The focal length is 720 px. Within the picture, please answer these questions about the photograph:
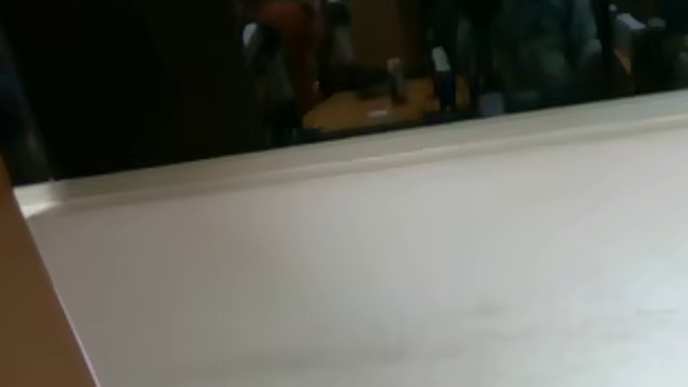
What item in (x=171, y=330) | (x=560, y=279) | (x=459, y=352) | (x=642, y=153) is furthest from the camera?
(x=171, y=330)

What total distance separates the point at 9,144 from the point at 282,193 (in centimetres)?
33.7

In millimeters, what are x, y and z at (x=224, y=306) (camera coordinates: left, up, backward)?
(145, -141, -901)

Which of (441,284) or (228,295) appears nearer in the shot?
(441,284)

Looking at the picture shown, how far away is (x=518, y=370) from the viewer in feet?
2.81

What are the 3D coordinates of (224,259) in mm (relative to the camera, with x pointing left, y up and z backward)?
(141, -82, -881)

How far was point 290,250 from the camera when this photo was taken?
863 mm

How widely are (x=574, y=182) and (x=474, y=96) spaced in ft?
0.52

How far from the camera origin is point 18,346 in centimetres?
83.7

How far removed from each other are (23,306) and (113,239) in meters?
0.12

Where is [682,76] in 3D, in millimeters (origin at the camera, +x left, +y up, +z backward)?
(-388, 135, -800)

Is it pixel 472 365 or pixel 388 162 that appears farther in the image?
pixel 472 365

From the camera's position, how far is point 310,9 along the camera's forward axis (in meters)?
0.86

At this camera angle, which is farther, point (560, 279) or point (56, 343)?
point (56, 343)

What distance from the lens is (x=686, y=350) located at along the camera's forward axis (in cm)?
80.8

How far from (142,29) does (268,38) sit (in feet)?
0.49

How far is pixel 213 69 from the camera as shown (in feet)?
2.94

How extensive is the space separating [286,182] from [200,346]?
254 mm

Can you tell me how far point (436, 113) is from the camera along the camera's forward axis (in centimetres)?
86.2

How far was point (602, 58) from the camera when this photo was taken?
0.81m

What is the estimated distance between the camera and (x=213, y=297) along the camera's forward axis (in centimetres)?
90.1

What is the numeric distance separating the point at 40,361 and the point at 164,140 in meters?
0.30

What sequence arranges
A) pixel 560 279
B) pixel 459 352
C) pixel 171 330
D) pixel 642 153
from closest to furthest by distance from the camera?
pixel 642 153, pixel 560 279, pixel 459 352, pixel 171 330
